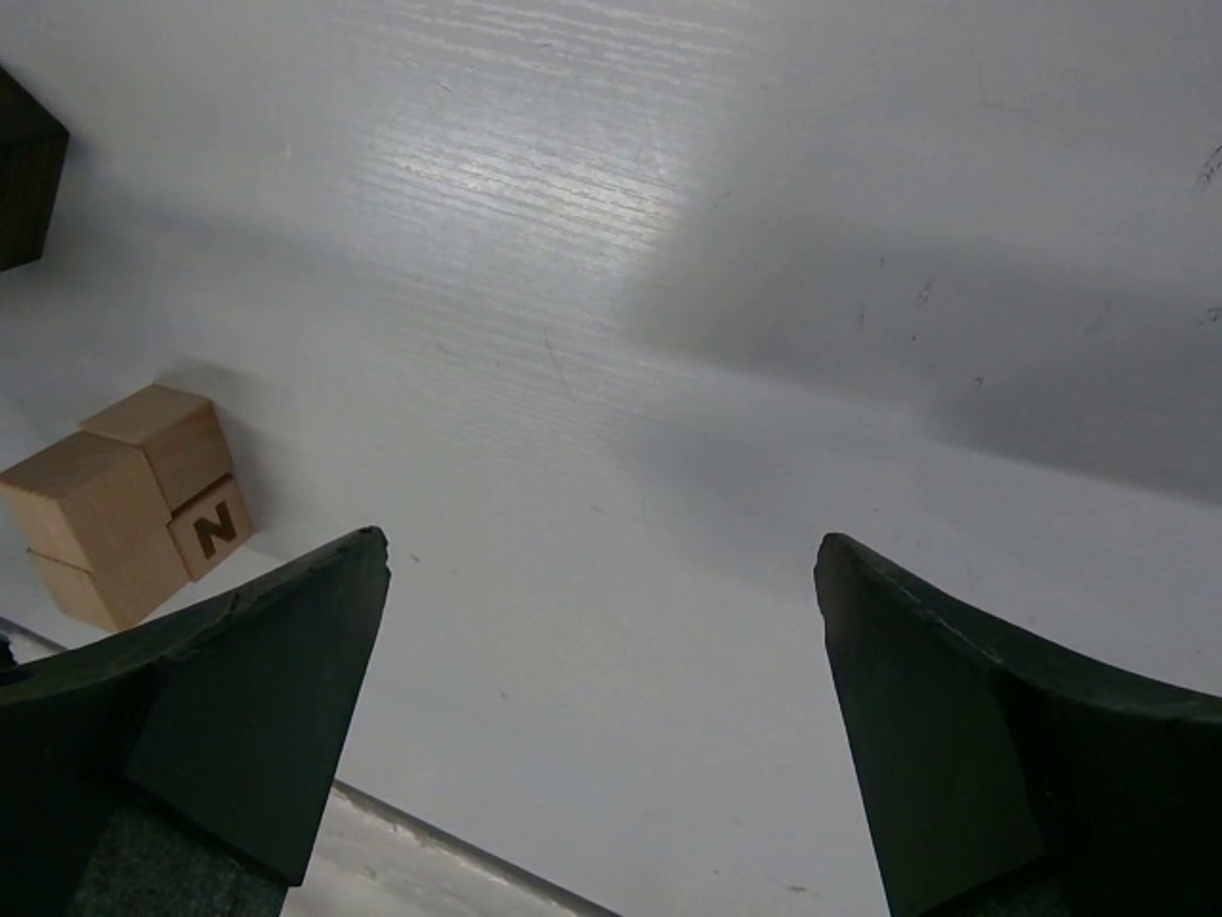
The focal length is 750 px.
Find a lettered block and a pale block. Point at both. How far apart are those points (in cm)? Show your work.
Lettered block: at (210, 526), depth ≈ 27.4 cm
Pale block: at (172, 425), depth ≈ 24.8 cm
Gap in the image plane ≈ 3.6 cm
Depth gap = 27.4 - 24.8 = 2.6 cm
Straight-line distance = √(gap in the image plane² + depth gap²) = √(3.6² + 2.6²) = 4.4 cm
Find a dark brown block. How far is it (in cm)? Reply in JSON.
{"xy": [31, 134], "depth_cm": 21.1}
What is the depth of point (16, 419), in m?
0.317
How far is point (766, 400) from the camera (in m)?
0.181
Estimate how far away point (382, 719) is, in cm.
33.9
